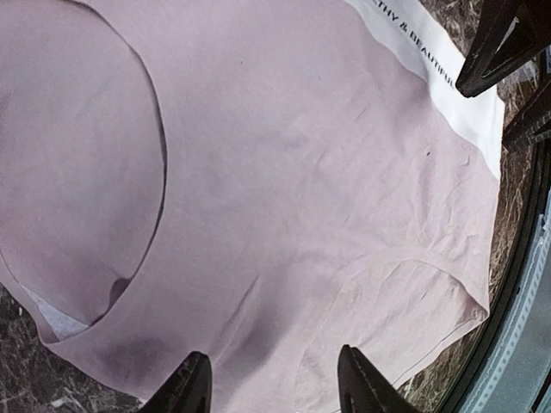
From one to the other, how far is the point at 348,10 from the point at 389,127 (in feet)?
0.229

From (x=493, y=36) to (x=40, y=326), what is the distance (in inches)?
9.58

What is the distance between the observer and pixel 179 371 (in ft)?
0.243

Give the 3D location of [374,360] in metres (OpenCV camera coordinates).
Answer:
(0.062, 0.088, 0.148)

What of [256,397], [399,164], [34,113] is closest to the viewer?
[34,113]

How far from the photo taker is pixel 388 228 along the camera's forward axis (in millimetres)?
143

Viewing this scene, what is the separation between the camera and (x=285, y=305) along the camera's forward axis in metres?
0.126

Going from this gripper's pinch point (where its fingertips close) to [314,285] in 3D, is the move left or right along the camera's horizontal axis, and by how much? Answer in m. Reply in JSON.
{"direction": "right", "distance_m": 0.019}

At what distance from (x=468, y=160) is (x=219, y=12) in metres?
0.181

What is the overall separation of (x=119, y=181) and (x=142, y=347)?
0.219ft

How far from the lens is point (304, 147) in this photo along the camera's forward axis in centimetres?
12.6

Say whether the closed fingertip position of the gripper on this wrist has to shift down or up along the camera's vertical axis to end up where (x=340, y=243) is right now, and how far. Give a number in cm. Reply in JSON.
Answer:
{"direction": "up", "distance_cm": 3.8}

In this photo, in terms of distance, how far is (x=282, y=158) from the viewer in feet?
0.402

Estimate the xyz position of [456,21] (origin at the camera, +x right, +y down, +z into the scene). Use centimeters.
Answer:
(15.6, -15.5, 17.6)

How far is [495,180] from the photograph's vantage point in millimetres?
190

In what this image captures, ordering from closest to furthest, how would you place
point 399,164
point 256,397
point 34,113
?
point 34,113
point 256,397
point 399,164

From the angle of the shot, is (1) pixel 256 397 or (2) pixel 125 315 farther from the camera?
(1) pixel 256 397

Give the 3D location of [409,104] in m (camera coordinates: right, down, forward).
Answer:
(0.080, -0.058, 0.147)

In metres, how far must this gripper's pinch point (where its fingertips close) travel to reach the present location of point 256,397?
0.050

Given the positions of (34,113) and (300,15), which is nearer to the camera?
(34,113)

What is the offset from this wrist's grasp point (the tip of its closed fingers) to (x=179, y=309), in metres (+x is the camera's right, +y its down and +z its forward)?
(-0.038, -0.014, 0.017)

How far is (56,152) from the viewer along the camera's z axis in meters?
0.090

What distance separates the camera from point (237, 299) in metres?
0.118

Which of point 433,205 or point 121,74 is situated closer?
point 121,74

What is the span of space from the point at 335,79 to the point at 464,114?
0.114 m

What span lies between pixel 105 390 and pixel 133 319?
0.039 meters

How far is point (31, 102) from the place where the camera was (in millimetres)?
84
